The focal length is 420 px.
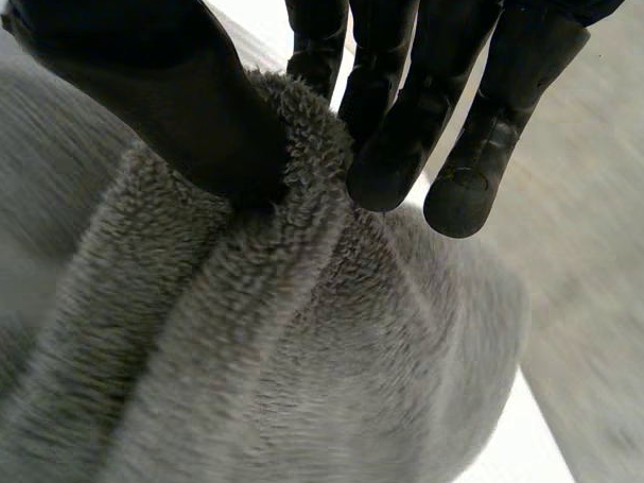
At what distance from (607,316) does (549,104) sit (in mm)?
329

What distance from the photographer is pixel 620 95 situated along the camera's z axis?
1.900ft

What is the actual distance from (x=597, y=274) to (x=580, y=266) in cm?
2.2

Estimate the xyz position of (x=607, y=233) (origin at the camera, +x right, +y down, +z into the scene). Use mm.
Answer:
(383, -11, 554)

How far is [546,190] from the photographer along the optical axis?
2.026 feet

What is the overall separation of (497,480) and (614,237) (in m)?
0.357

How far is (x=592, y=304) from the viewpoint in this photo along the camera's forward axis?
1.800ft

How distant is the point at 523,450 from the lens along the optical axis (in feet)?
1.504

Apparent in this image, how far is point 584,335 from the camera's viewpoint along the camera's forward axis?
546 millimetres

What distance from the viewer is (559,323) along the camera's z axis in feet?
1.868

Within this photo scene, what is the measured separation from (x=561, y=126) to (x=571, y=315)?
0.282m

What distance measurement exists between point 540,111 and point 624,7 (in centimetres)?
17.6

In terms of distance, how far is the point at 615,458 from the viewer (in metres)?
0.499

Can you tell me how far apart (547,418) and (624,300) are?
18.3 centimetres

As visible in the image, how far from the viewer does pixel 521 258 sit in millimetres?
621

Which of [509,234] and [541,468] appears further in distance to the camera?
[509,234]

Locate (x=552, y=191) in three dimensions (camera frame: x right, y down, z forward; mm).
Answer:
(341, -74, 613)

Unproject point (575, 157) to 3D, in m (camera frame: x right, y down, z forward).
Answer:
(0.368, -0.122, 0.600)

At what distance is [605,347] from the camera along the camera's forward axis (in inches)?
20.81
